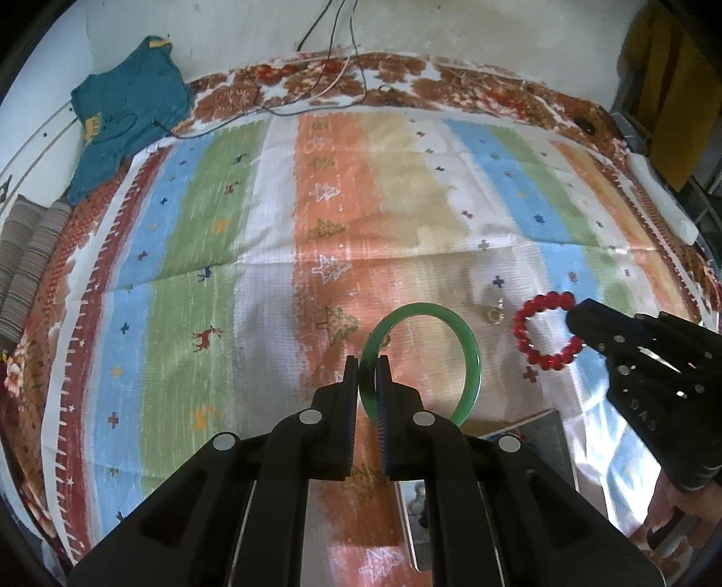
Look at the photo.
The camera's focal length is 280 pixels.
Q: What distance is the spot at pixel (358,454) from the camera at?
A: I'd estimate 20.7 cm.
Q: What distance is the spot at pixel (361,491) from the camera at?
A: I'd estimate 18.9 cm.
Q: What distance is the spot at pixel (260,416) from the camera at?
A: I'd estimate 21.4 cm.
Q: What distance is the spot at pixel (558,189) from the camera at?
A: I'd estimate 43.1 cm.
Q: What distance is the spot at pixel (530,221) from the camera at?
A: I'd estimate 36.4 cm.
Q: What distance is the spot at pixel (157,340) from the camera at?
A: I'd estimate 24.1 cm.
